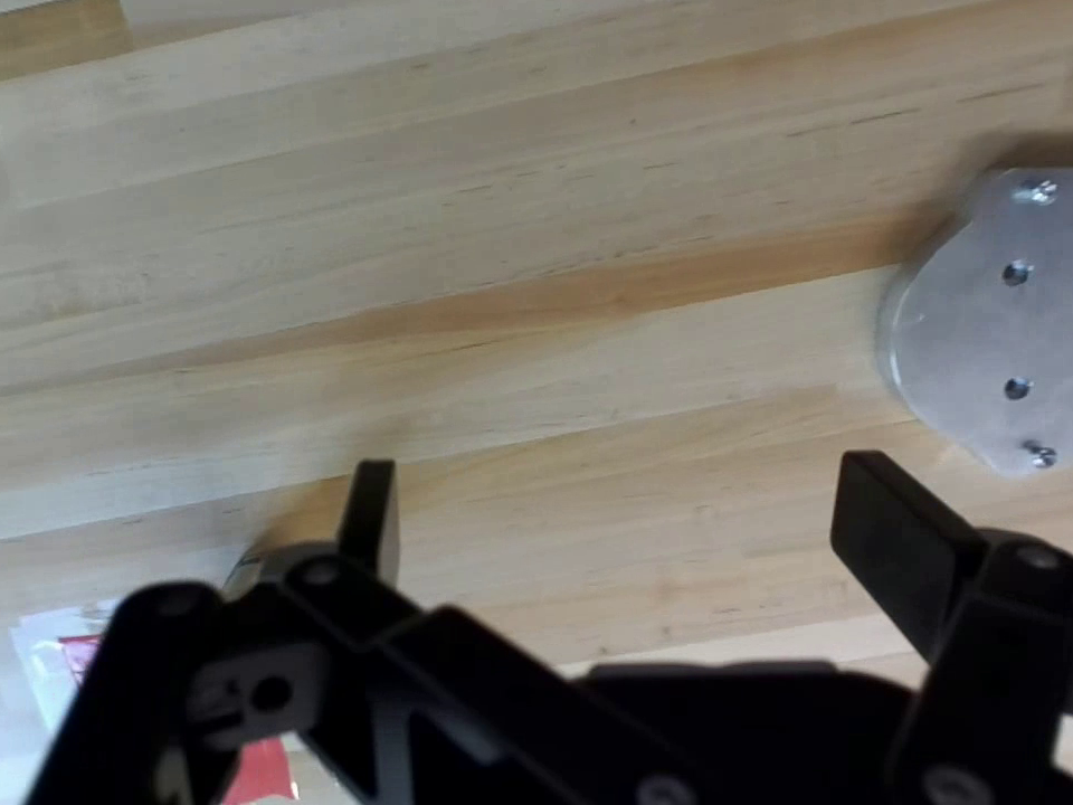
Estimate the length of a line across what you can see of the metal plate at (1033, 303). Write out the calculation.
Physical size ≈ 18.2 cm
Opposite edges: (1024, 170), (1024, 473)
Size in the image = 473 - 170 = 303 px
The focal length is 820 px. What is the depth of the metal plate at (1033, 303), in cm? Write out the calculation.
Distance = focal length · physical size / size in the image = 820 · 18.2 / 303 = 49.3 cm
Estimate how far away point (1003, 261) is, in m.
0.464
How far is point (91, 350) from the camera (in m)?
0.508
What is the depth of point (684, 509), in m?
0.532
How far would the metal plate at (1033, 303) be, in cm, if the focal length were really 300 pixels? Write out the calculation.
Distance = focal length · physical size / size in the image = 300 · 18.2 / 303 = 18.0 cm
